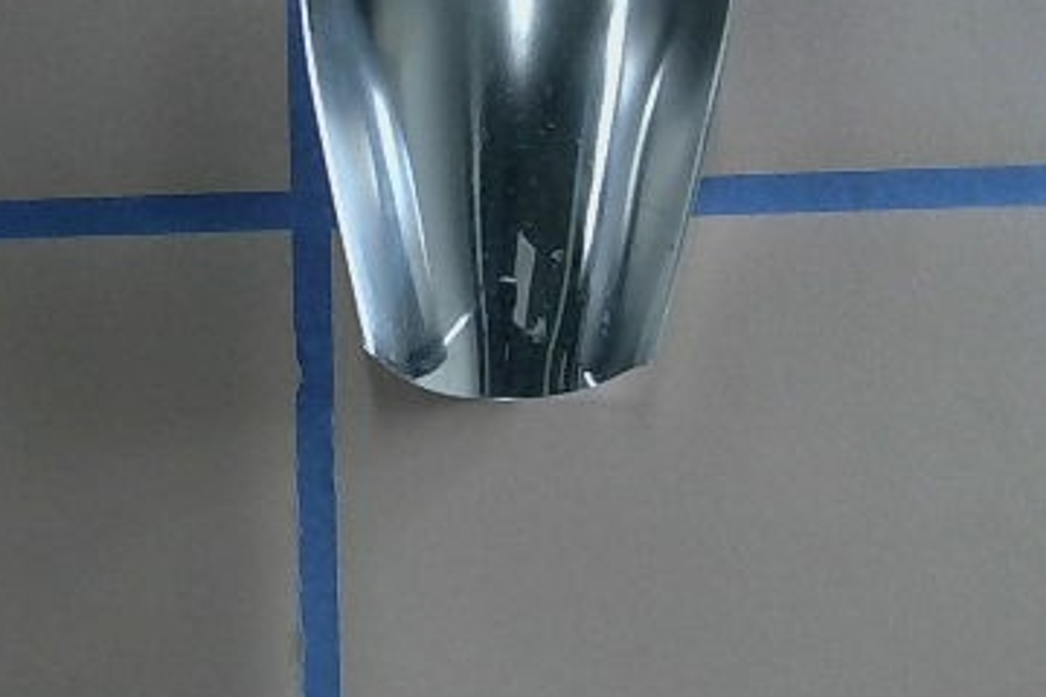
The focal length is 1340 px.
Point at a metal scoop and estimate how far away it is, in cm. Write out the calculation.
Pixel: (521, 97)
Edge pixels: (300, 8), (727, 8)
Span in the image = 727 - 300 = 427 px
Physical span ≈ 9.6 cm
Depth = focal length × physical span / span in the image = 1340 × 9.6 / 427 = 30.1 cm
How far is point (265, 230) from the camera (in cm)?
34.4
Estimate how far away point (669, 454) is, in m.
0.338
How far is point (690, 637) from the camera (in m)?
0.338
